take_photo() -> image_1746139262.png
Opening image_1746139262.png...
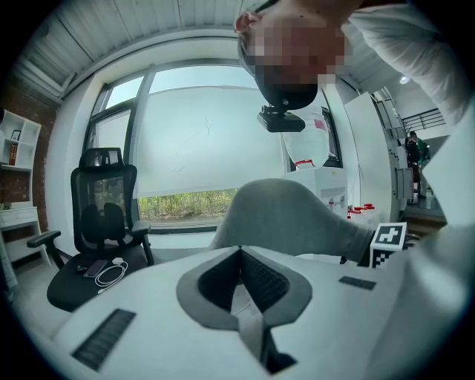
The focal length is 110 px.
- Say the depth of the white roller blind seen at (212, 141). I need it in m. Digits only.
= 1.034
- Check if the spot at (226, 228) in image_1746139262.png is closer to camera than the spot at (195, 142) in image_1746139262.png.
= Yep.
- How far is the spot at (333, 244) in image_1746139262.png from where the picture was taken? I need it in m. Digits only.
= 0.276
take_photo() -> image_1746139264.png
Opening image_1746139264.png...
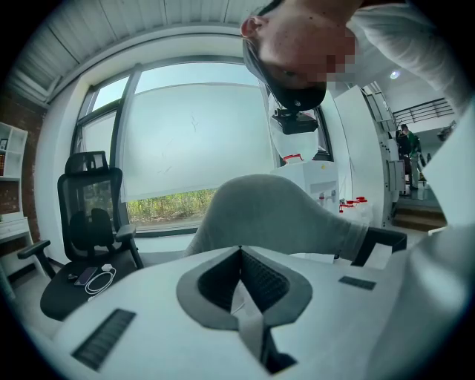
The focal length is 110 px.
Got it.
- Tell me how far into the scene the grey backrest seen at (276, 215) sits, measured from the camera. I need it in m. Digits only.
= 0.312
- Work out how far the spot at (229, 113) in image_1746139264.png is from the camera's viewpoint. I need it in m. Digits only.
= 1.036
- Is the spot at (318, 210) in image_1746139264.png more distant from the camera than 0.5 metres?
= Nope.
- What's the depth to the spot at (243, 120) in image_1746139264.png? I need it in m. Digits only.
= 1.069
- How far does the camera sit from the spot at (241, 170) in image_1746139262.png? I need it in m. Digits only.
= 1.087
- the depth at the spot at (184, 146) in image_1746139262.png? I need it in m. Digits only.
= 0.994
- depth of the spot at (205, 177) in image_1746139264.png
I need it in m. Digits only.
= 1.011
